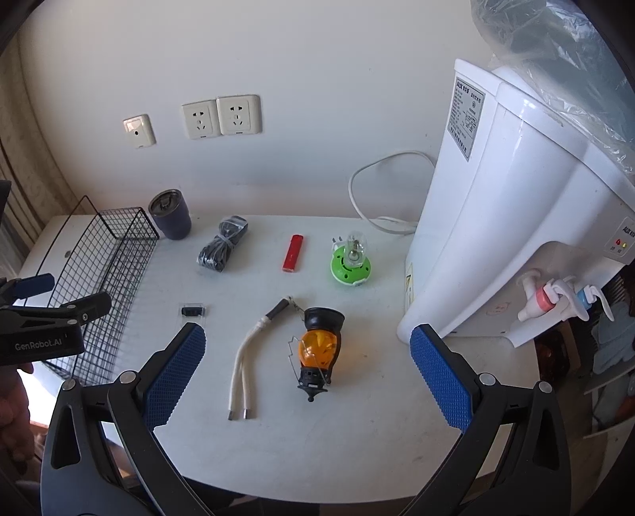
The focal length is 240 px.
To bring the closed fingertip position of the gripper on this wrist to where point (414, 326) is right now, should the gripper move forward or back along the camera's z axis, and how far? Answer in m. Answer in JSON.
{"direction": "forward", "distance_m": 0.150}

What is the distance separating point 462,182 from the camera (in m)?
0.175

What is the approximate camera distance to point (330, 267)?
1.346 ft

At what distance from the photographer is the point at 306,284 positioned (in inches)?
15.46

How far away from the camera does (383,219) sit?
47.2 cm

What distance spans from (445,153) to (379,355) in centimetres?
27.6

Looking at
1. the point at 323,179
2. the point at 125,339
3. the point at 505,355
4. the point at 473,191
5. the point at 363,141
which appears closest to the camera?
the point at 473,191

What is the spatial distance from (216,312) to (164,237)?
230 mm

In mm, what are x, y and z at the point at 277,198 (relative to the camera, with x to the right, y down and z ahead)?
(-72, -148, 581)

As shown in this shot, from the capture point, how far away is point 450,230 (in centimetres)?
19.8

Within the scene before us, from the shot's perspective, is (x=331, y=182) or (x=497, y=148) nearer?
(x=497, y=148)

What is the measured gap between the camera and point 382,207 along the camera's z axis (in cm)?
57.1

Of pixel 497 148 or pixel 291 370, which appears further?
pixel 291 370

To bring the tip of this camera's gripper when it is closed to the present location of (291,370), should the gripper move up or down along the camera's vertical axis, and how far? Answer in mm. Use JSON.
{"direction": "down", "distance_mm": 116}

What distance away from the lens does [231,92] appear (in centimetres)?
37.2

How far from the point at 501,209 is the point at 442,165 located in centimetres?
14.1

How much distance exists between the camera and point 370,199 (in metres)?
0.557

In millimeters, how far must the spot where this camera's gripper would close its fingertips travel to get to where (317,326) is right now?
184

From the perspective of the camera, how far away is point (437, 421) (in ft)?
0.822

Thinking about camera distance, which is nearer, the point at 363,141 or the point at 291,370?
the point at 291,370

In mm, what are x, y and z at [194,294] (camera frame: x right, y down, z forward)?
(-192, 60, 384)

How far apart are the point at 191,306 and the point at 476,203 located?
0.406 m

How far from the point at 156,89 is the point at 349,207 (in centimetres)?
53.2

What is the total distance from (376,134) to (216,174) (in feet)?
1.224

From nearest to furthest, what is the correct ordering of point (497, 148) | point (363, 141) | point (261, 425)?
point (497, 148) < point (261, 425) < point (363, 141)

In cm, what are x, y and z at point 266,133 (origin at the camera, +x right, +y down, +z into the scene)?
(-8.1, -25.5, 44.5)

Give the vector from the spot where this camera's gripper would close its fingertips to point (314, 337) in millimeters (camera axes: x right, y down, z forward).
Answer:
(8, 61, 165)
